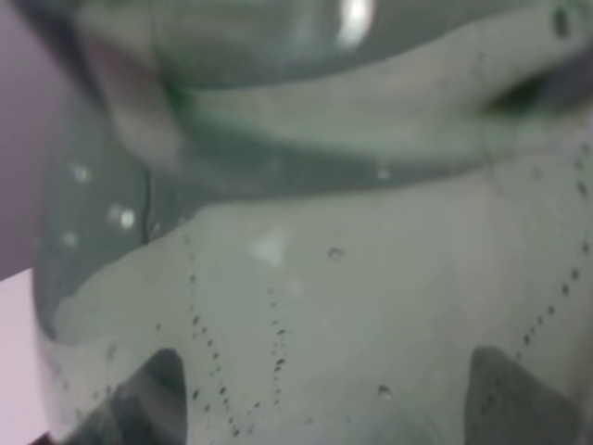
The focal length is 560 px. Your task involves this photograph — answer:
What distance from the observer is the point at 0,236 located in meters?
0.30

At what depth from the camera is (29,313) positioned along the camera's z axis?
0.894 ft

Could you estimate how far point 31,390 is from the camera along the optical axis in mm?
247

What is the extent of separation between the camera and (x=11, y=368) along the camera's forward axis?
0.833ft
